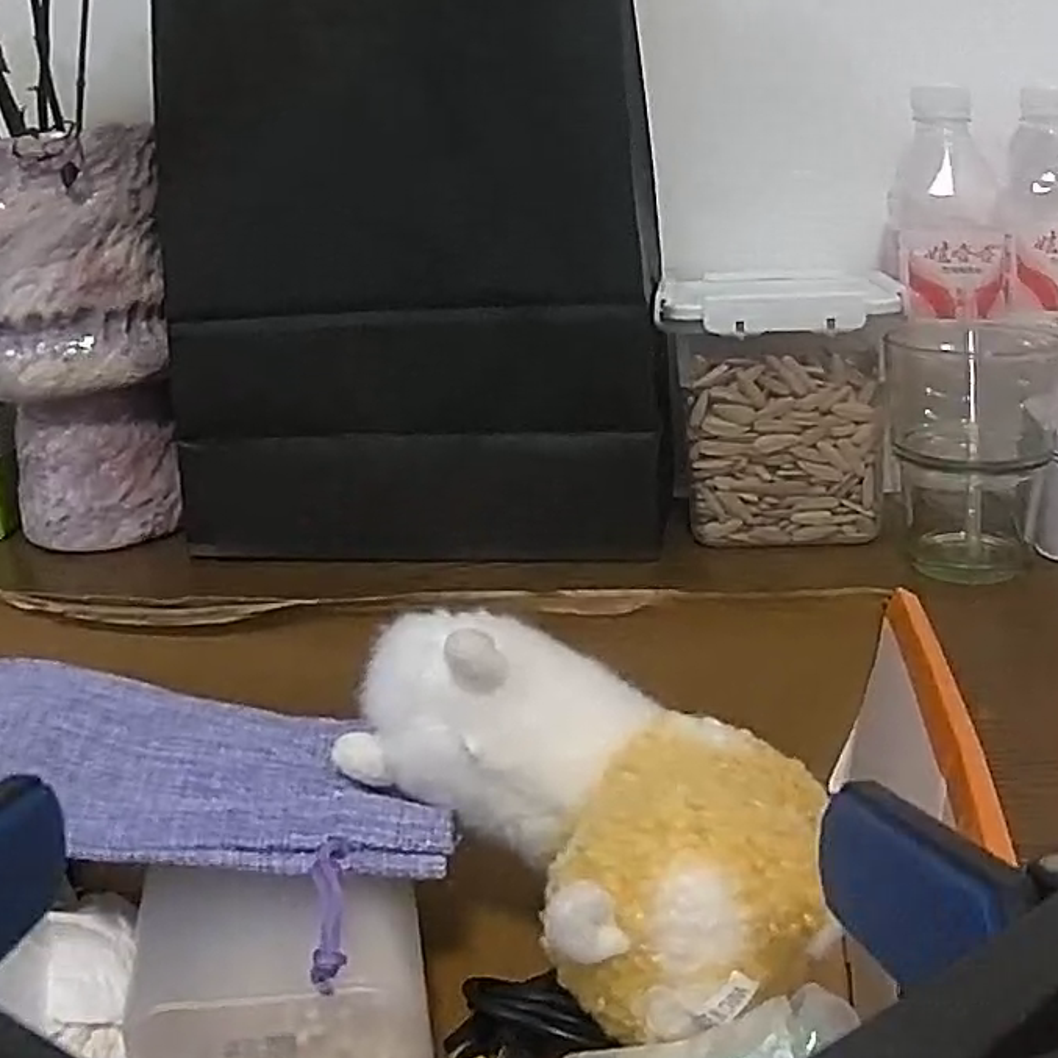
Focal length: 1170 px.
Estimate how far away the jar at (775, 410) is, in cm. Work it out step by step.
Real size ≈ 9.9 cm
Opposite edges: (679, 410), (882, 410)
Size in pixels = 882 - 679 = 203 px
Depth = focal length * real size / size in pixels = 1170 * 9.9 / 203 = 57.1 cm
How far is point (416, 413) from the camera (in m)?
0.58
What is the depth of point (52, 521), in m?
0.66
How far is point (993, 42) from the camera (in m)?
0.55
